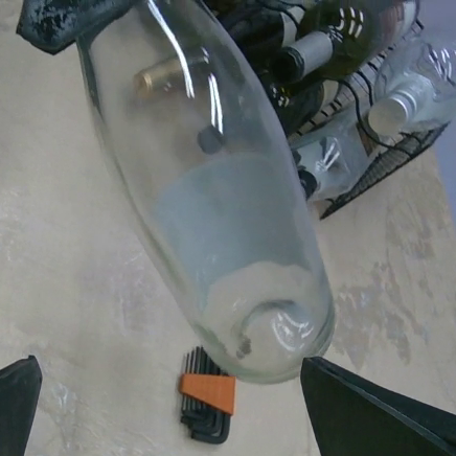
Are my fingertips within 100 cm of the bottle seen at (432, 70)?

Yes.

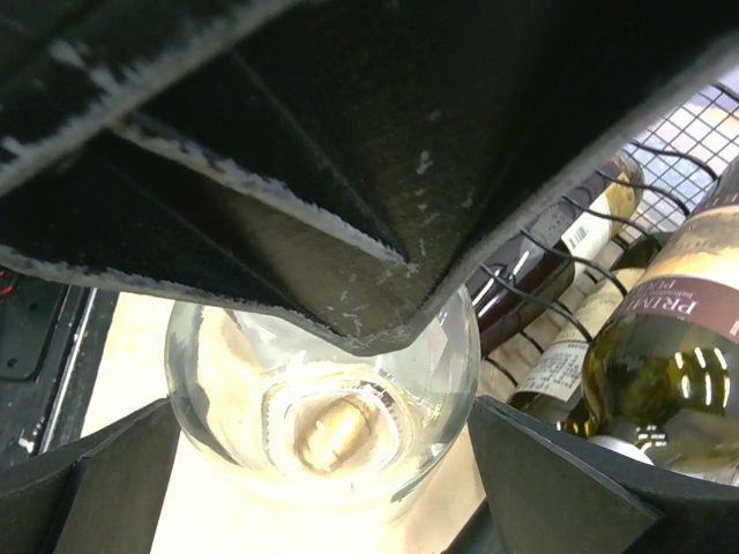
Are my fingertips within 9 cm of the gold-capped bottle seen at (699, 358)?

No.

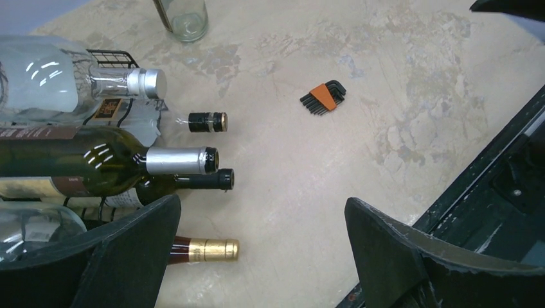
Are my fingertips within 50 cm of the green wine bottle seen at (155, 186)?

Yes.

